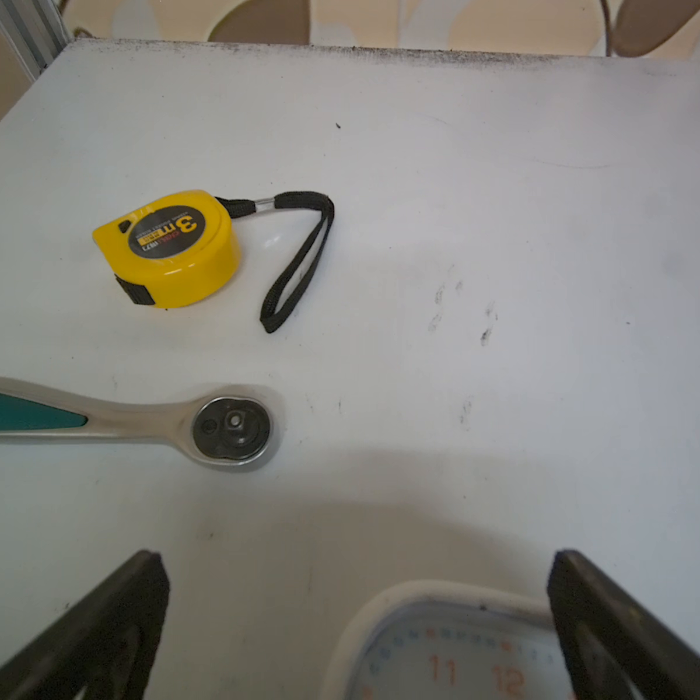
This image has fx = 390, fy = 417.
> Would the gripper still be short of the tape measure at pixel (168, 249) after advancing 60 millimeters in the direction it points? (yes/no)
yes
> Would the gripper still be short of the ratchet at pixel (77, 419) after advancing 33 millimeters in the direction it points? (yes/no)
yes
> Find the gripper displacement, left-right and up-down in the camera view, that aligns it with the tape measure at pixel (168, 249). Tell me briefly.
Go 84 millimeters to the left and 47 millimeters up.
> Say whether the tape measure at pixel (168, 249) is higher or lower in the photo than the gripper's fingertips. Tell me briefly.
The tape measure at pixel (168, 249) is higher in the photo.
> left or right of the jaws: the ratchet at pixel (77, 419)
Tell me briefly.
Should be left.
